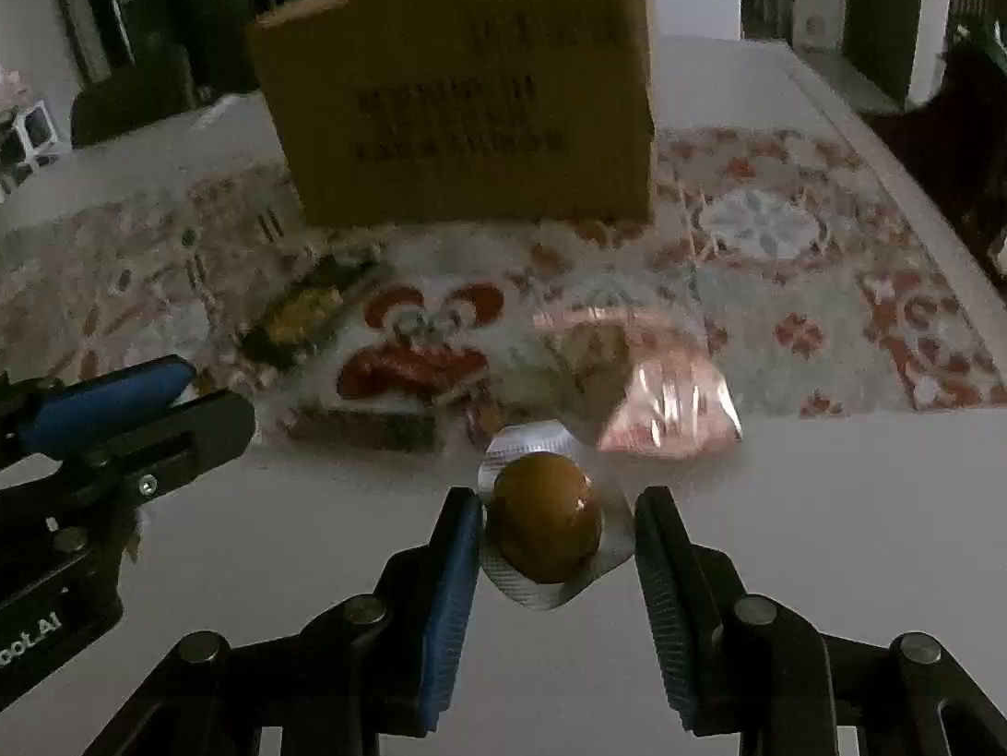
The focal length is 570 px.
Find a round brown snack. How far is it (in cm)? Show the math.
Location: (541, 511)
Edge pixels: (501, 472), (586, 558)
Size in pixels = √((586 − 501)² + (558 − 472)²) = 121 px
Real size ≈ 2.5 cm
Depth = focal length × real size ÷ size in pixels = 570 × 2.5 ÷ 121 = 11.8 cm
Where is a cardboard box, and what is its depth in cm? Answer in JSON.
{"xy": [469, 82], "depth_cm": 27.3}
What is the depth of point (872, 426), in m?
0.212
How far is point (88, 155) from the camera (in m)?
0.705
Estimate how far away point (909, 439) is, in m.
0.204
